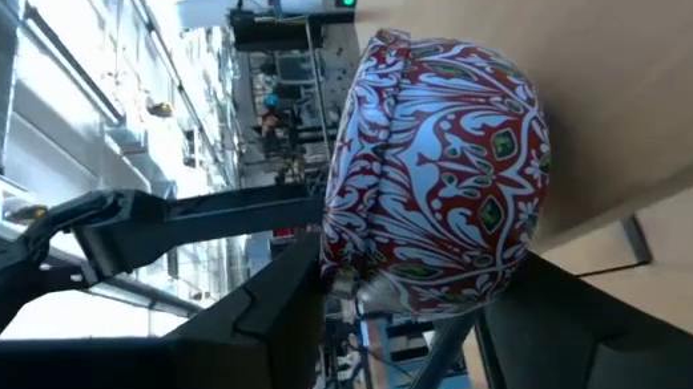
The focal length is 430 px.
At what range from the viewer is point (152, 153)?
194.43 inches

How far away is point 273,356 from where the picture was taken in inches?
2.46

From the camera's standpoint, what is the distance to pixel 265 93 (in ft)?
17.640

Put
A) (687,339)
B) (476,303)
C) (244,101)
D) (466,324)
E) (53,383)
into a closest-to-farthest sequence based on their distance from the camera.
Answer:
(53,383) < (687,339) < (476,303) < (466,324) < (244,101)

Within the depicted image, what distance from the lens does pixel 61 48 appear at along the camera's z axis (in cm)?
345.4

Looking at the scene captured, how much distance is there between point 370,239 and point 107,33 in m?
4.766

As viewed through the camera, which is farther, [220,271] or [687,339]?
[220,271]

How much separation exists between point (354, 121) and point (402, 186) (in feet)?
0.048

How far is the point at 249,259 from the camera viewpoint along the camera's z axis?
5.742m

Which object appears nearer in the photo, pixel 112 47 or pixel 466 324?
pixel 466 324

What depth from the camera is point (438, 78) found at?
0.079 metres

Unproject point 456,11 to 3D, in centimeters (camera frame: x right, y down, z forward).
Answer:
(3.5, -5.7, 13.1)

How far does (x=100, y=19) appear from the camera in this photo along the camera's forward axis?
3926mm

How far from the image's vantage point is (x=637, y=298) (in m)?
0.263

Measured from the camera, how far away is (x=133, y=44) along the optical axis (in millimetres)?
4400

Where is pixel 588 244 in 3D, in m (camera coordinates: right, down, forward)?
(0.173, 0.036, 0.300)

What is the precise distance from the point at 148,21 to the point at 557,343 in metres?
5.086

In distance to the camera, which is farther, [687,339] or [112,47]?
[112,47]

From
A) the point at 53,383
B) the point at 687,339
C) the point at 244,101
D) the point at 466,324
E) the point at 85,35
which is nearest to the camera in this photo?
the point at 53,383

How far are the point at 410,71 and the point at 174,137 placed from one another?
5.446m

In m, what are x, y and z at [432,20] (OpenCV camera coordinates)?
(0.031, -0.063, 0.152)

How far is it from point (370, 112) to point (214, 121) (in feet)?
17.892

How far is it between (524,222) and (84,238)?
45.5 cm
